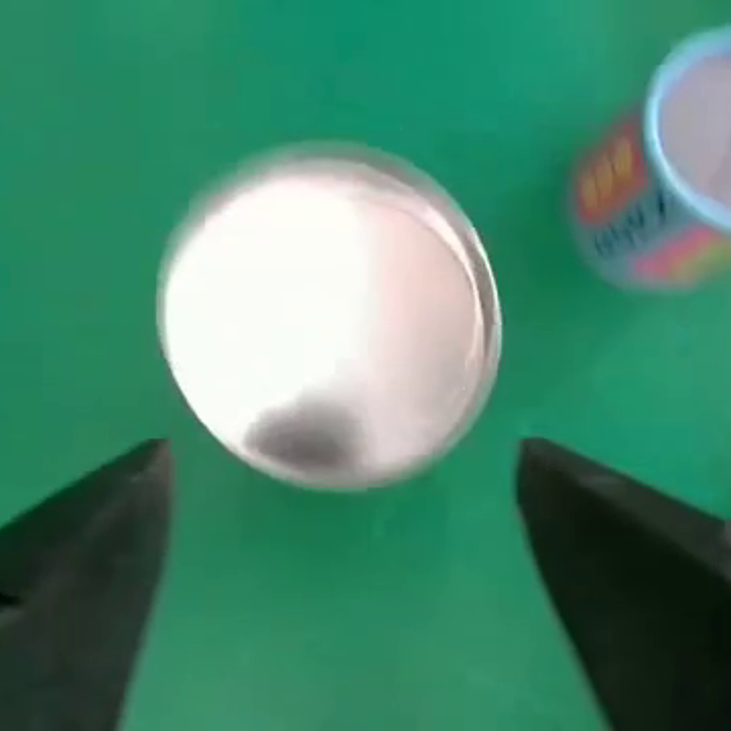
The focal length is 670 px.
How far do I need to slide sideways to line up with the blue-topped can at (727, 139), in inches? 4.5 inches to the right
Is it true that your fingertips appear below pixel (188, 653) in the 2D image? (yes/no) No
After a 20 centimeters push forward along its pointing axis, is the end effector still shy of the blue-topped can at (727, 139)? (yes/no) No
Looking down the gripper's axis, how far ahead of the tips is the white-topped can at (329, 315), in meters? 0.041 meters
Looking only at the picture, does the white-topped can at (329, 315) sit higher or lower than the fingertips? Higher
